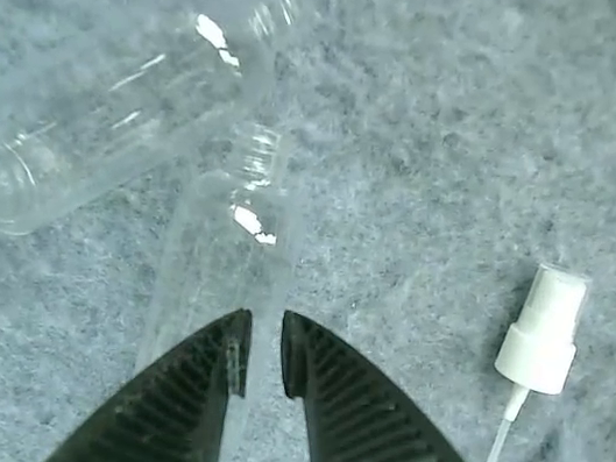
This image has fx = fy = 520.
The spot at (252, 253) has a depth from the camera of 188 millimeters.
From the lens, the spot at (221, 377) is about 107 millimeters away.
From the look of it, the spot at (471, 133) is 179 millimeters from the camera.
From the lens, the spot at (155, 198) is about 183 millimeters away.
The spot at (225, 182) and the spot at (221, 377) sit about 89 millimeters from each other.
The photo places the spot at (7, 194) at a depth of 181 millimeters.
